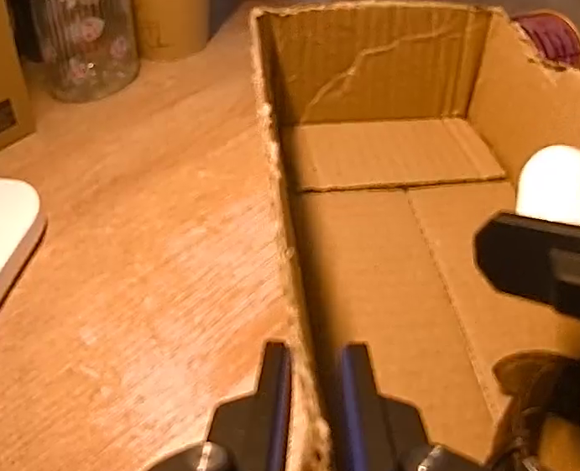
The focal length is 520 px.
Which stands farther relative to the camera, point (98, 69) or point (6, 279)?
point (98, 69)

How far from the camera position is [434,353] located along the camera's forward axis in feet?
0.542

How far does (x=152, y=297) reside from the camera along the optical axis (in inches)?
7.44

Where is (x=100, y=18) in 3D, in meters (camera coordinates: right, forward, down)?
(-0.113, 0.270, -0.128)

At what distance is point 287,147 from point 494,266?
0.154 meters

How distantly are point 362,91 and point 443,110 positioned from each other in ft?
0.158

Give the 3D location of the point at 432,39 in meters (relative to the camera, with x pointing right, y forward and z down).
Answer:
(0.071, 0.239, -0.099)

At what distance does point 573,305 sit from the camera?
0.288 feet

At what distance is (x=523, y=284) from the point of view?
0.105 m

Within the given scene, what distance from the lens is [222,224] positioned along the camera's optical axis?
21.9 centimetres

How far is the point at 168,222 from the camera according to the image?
220mm

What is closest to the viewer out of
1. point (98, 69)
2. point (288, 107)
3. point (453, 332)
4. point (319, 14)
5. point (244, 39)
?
point (453, 332)

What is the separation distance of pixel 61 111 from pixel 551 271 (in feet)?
0.969

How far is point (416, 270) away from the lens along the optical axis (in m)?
0.192

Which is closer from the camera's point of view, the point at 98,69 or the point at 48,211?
the point at 48,211

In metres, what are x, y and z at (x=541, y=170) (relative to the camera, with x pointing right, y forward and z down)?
(0.063, 0.118, -0.016)

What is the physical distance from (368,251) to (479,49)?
0.423 feet

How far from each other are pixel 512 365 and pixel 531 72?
0.132 metres

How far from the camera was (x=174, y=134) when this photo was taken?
27.1 cm

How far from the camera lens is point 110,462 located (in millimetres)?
141

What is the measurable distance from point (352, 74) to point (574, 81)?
111 mm

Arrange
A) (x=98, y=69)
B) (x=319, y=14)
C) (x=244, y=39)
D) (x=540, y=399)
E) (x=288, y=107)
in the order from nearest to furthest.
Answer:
1. (x=540, y=399)
2. (x=319, y=14)
3. (x=288, y=107)
4. (x=98, y=69)
5. (x=244, y=39)

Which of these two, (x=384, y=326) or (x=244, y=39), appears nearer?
(x=384, y=326)
